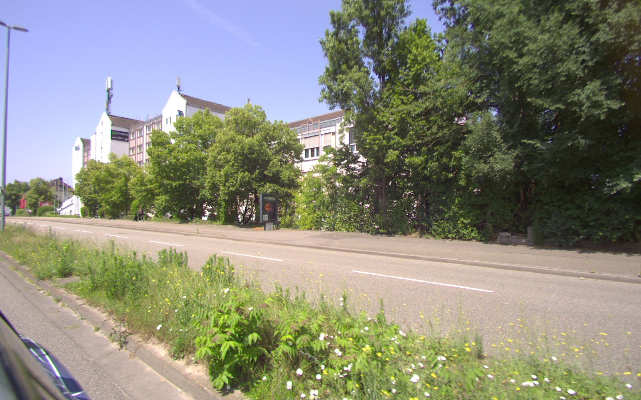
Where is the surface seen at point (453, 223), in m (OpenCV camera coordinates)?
(6.17, 1.07, 14.90)

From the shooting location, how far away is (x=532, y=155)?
12.0 metres

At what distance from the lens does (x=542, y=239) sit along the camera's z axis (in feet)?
41.8

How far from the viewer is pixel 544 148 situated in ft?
38.7

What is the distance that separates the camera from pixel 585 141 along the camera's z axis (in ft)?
33.7

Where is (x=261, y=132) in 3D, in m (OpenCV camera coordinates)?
(-4.02, -4.82, 24.85)

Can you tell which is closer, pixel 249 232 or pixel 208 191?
pixel 249 232

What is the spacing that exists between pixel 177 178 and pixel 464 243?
24795 millimetres

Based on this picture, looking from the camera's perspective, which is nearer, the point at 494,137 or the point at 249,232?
the point at 494,137

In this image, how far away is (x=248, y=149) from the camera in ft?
74.5

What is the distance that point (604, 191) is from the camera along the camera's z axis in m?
11.3

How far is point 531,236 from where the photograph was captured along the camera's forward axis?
514 inches

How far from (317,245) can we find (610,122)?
10.8 metres

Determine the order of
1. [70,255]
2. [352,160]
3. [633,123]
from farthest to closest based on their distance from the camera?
[352,160] > [633,123] > [70,255]

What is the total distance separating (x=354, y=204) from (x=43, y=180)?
294 feet

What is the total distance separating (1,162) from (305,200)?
51.0ft

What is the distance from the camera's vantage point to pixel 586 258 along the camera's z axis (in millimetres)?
9804

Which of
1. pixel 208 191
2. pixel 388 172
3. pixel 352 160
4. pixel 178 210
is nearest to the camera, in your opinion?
pixel 388 172

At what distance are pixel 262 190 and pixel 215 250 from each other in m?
10.8

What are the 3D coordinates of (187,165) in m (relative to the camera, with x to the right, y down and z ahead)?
(-12.52, -3.14, 32.46)

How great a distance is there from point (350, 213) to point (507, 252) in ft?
28.8

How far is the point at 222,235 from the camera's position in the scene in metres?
19.2

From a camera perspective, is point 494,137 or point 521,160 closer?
point 521,160
